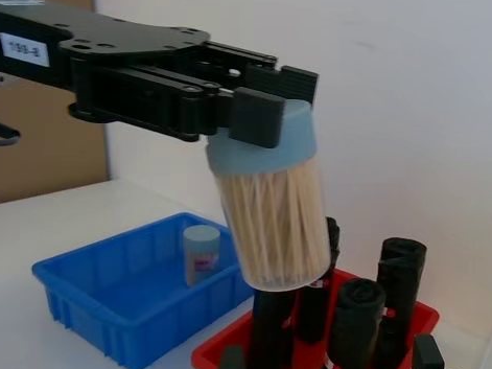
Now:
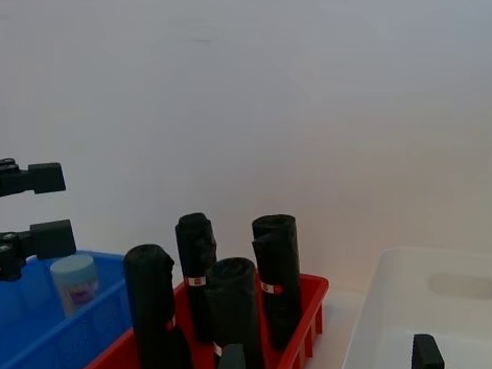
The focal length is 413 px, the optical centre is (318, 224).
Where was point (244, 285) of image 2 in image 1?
[374, 313]
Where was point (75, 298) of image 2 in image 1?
[197, 265]
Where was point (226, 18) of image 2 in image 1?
[398, 27]
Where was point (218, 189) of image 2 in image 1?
[345, 192]
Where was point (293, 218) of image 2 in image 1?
[424, 248]
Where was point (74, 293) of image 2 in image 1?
[198, 261]
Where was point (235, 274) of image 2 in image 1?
[366, 299]
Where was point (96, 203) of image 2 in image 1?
hidden
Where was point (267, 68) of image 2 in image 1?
[428, 85]
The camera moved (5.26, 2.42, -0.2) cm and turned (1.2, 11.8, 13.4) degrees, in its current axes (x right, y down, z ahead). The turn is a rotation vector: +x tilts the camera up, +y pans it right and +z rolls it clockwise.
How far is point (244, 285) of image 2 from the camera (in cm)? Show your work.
Match in image 1: (374, 313)
Lens distortion: small
Without the rotation = (374, 313) rotated by (-1.2, -11.8, -13.4) degrees = (309, 316)
Shift in x = 309 - 244 = 65 px
Pixels from centre = 309 - 318 = -9 px
Depth = (focal length * move right - pixels from centre * move ahead) / shift = (413 * 5.26 - (-9) * (-0.2)) / 65 = (2172.38 - 1.8) / 65 = 2170.58 / 65 = 33.4 cm
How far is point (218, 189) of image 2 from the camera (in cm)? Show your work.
Match in image 1: (345, 192)
Lens distortion: small
Without the rotation = (345, 192) rotated by (-1.2, -11.8, -13.4) degrees = (253, 205)
Shift in x = 253 - 218 = 35 px
Pixels from centre = 253 - 318 = -65 px
Depth = (focal length * move right - pixels from centre * move ahead) / shift = (413 * 5.26 - (-65) * (-0.2)) / 35 = (2172.38 - 13) / 35 = 2159.38 / 35 = 61.7 cm
